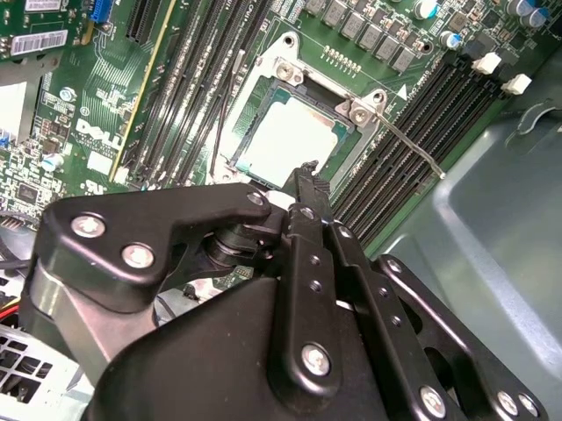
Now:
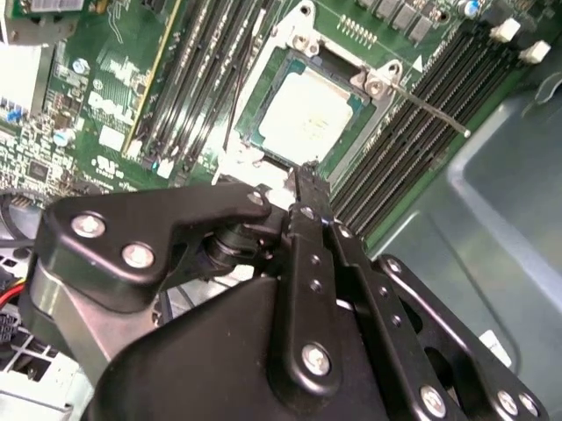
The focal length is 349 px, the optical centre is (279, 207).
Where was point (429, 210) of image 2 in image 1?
[415, 234]
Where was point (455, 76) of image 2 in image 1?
[439, 104]
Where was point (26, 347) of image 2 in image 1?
[16, 368]
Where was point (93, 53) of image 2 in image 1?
[80, 81]
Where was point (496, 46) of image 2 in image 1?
[478, 78]
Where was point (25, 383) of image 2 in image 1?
[13, 406]
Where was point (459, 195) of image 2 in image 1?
[444, 221]
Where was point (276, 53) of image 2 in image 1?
[260, 81]
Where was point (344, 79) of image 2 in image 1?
[329, 107]
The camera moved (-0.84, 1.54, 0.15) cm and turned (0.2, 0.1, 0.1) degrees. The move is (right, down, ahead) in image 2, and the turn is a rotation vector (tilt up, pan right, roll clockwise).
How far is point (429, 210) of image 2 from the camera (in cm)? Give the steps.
Match in image 1: (415, 234)
Lens distortion: small
Corrected for the turn = (415, 234) rotated by (-0.2, -0.1, -0.1) degrees = (414, 235)
Parallax in y = 235 − 210 = 25 px
Pixels from centre = 235 − 207 = 28 px
Depth = (focal length × move down − pixels from centre × move ahead) / parallax = (349 × 1.54 − 28 × 0.15) / 25 = (537.46 − 4.2) / 25 = 533.26 / 25 = 21.3 cm
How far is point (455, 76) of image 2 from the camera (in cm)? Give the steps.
Match in image 1: (439, 104)
Lens distortion: small
Corrected for the turn = (439, 104) rotated by (-0.2, -0.1, -0.1) degrees = (438, 105)
Parallax in y = 105 − 76 = 29 px
Pixels from centre = 105 − 207 = -102 px
Depth = (focal length × move down − pixels from centre × move ahead) / parallax = (349 × 1.54 − (-102) × 0.15) / 29 = (537.46 − (-15.3)) / 29 = 552.76 / 29 = 19.1 cm
